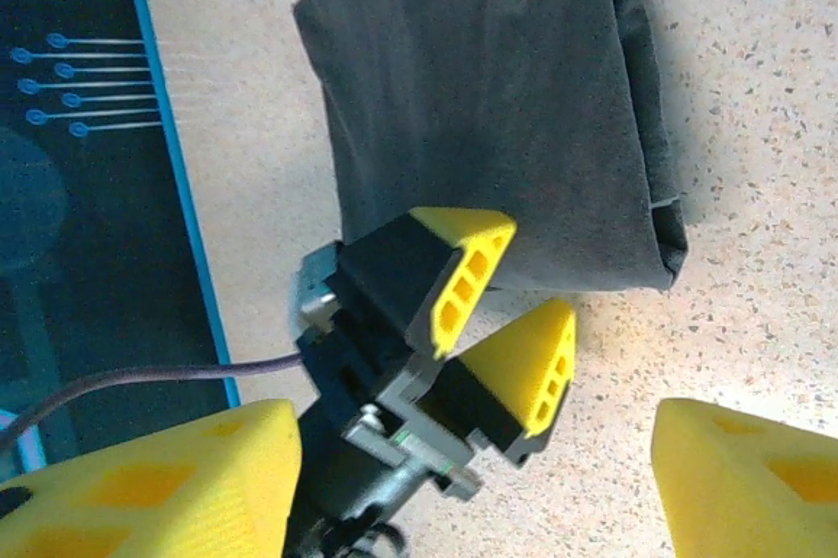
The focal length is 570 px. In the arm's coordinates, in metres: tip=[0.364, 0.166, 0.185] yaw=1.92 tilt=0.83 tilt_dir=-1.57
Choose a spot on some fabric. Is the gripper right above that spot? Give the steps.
Fabric: at (479, 42)
Where the gripper would land: (804, 240)
Error right in the picture ~ -0.153 m
Error up in the picture ~ 0.080 m
Picture right, in the arm's axes = (cos(yaw), sin(yaw)) = (cos(1.92), sin(1.92)) = (-0.342, 0.940)
Picture up, in the arm's axes = (-sin(yaw), cos(yaw)) = (-0.940, -0.342)
Move = error right * picture right + error up * picture up = -0.153 * (-0.342, 0.940) + 0.080 * (-0.940, -0.342) = (-0.023, -0.171) m
Target = tip + move = (0.364, 0.166) + (-0.023, -0.171) = (0.341, -0.005) m
Length of the move = sqrt((-0.023)**2 + (-0.171)**2) = 0.173 m
Lined up (within 0.02 m)? 0.173 >= 0.02, so no
